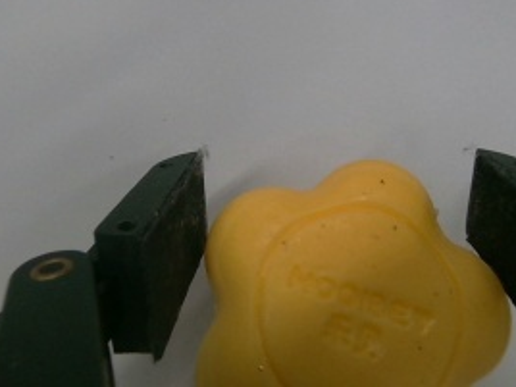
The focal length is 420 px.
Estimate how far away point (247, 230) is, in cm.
8.3
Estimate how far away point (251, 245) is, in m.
0.09
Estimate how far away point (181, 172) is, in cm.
8.4
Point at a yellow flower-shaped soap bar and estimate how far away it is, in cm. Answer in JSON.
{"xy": [362, 305], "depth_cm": 7.9}
